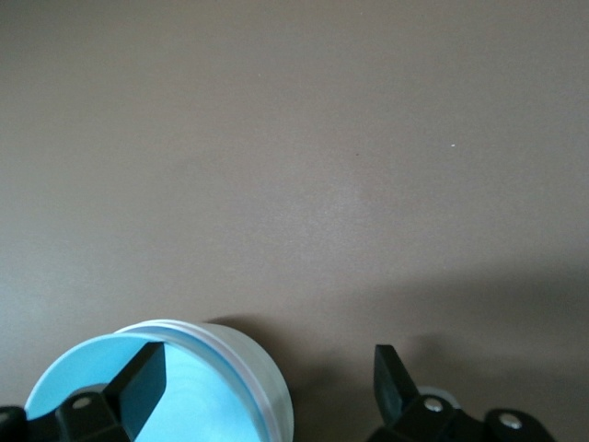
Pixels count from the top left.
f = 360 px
Q: Quick one: fingertip distance to the blue bowl at (204, 396)?
A: The fingertips are 7.1 cm from the blue bowl at (204, 396).
